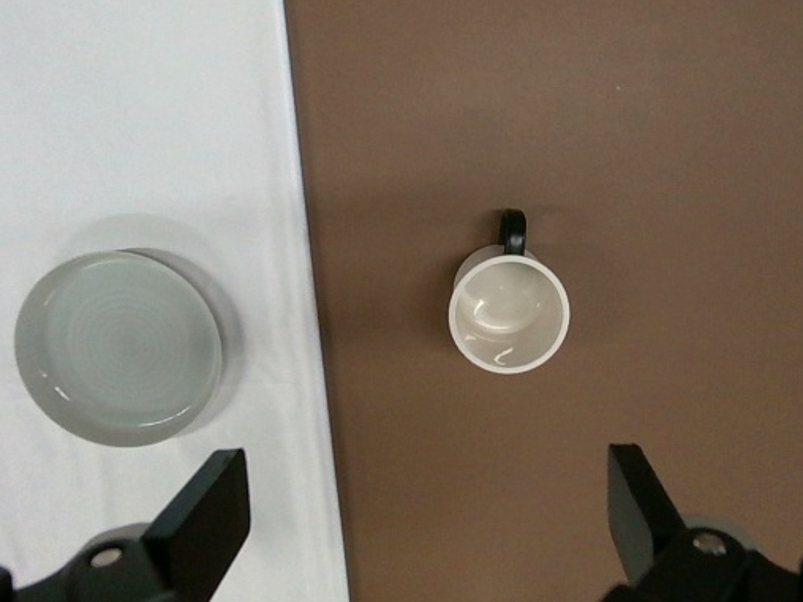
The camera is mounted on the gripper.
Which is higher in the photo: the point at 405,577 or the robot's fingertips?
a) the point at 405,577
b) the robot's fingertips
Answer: b
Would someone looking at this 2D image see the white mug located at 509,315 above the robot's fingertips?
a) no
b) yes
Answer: b
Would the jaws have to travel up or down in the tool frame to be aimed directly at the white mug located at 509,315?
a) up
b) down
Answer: b
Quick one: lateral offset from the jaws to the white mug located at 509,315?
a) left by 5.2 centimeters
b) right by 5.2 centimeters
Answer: b
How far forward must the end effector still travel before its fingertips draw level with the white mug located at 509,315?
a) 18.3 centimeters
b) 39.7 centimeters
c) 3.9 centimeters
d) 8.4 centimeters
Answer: b
